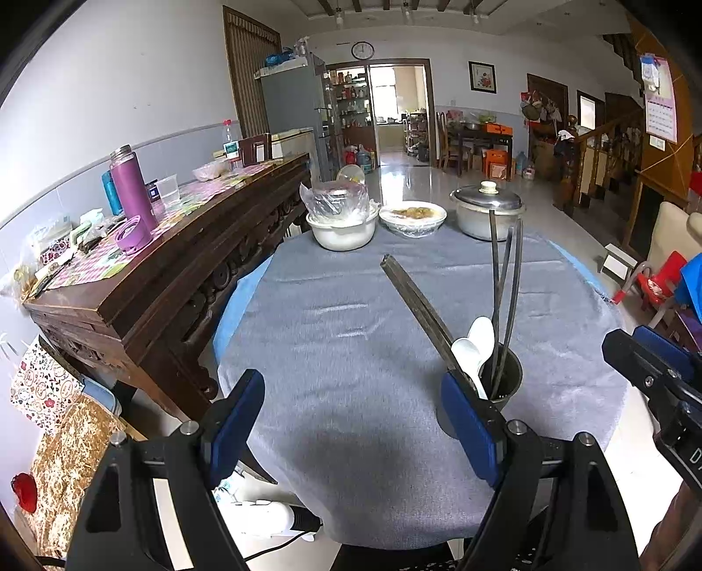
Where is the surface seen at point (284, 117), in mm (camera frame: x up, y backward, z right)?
(2060, -2438, -735)

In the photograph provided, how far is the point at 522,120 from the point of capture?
10.698ft

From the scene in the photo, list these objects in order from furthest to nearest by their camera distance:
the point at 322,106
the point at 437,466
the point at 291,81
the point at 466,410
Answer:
1. the point at 322,106
2. the point at 291,81
3. the point at 437,466
4. the point at 466,410

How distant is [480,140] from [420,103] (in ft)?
4.55

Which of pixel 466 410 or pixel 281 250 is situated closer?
pixel 466 410

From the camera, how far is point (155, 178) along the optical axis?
1193mm

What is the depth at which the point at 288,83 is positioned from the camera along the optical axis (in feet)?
7.12

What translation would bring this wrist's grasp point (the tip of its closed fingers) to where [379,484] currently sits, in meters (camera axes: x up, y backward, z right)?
(-0.168, -0.117, 0.032)

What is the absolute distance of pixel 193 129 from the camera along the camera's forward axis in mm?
1437

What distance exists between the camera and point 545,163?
3327 mm

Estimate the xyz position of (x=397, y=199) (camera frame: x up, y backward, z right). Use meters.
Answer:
(1.159, -2.864, 0.532)

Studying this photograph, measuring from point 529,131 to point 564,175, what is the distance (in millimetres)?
1997

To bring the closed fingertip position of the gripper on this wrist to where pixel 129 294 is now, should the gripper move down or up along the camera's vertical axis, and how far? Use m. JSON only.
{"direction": "up", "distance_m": 0.045}

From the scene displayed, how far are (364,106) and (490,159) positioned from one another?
2285 millimetres

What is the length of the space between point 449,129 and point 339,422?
467.8cm

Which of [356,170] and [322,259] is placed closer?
[322,259]

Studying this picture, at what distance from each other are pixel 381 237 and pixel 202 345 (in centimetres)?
50.8

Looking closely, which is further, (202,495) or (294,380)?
(294,380)

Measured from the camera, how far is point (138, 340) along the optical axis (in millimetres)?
304

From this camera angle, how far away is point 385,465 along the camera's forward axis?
10.44 inches

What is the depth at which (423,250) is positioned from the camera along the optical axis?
62.7 centimetres

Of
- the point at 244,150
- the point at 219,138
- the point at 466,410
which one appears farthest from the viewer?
the point at 219,138

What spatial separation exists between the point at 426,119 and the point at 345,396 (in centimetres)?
520.4

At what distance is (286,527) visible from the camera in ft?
1.51

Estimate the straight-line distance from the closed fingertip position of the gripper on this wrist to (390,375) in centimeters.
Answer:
25.2

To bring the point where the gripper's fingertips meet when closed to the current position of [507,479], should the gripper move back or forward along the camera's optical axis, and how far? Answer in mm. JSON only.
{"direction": "back", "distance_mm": 80}

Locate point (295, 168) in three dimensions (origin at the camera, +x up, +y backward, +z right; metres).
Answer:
(0.485, -0.886, -0.198)
